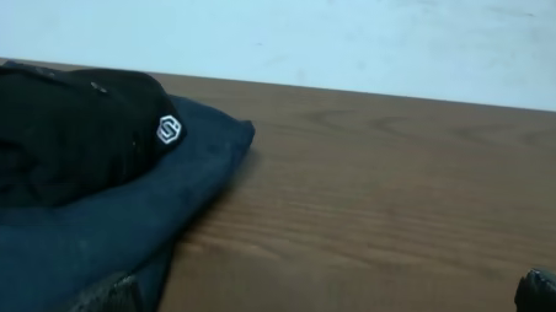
fingertips → the black garment at [51, 135] = 22 cm
approach-axis distance from the jaw tips to the dark cloth at [21, 256] = 9 cm
gripper lateral delta to the dark cloth at [21, 256] = left by 16 cm
